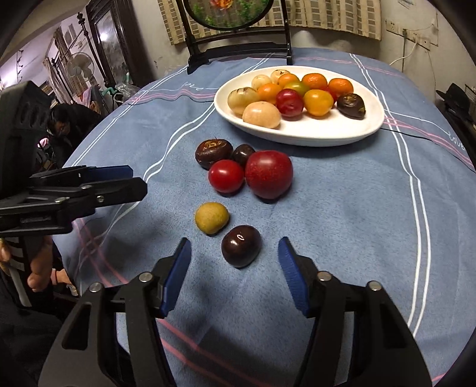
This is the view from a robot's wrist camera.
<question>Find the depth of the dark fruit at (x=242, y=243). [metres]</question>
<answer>0.119</answer>
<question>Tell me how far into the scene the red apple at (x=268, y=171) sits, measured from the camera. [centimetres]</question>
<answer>14.0</answer>
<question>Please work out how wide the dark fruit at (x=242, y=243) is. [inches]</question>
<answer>1.2</answer>
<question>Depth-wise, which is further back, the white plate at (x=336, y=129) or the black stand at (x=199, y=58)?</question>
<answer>black stand</answer>
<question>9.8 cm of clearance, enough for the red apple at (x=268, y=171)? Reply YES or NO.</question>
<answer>YES</answer>
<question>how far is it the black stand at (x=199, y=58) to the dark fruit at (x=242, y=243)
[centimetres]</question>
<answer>68.3</answer>
